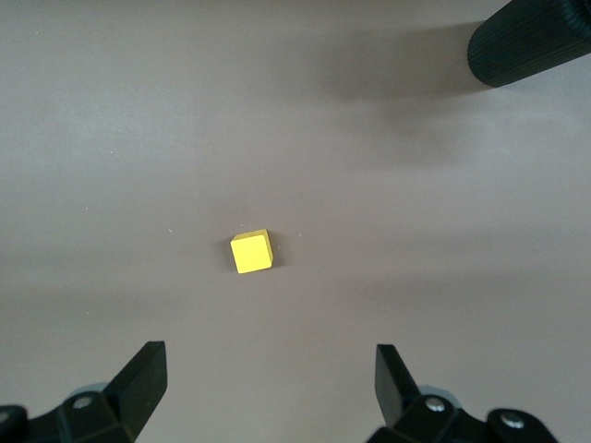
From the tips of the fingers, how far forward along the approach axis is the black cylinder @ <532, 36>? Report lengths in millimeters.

~239 mm

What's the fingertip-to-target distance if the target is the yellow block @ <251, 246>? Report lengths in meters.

~0.347 m

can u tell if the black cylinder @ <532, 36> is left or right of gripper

right

